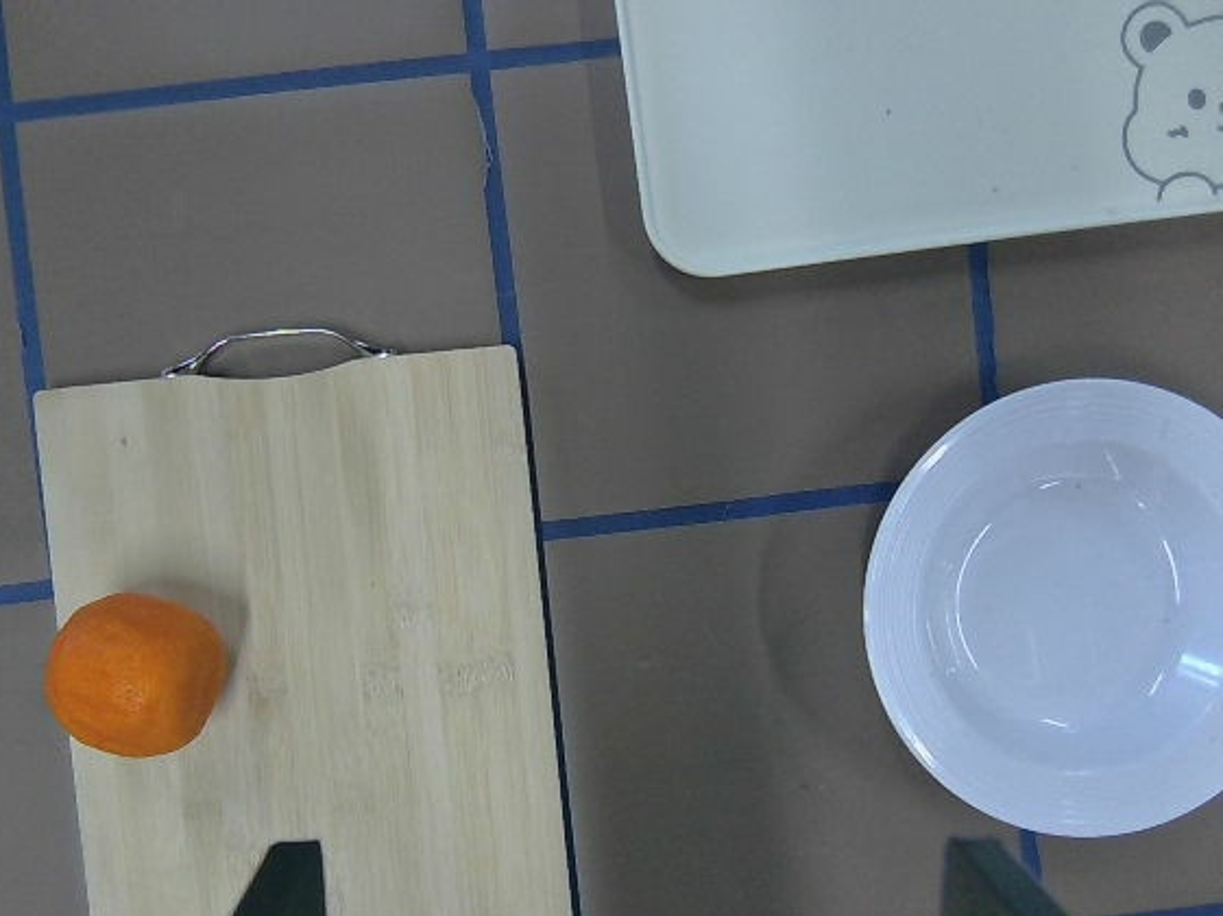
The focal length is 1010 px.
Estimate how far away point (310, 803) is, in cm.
51.0
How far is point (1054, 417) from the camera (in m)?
0.485
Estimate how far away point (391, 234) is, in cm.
51.1
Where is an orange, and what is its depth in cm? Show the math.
Position in the image: (140, 675)
Endpoints: (53, 648), (217, 702)
Apparent size = sqrt((217 - 53)^2 + (702 - 648)^2) = 173 px
Real size ≈ 7.5 cm
Distance from the camera = focal length * real size / apparent size = 1010 * 7.5 / 173 = 43.8 cm
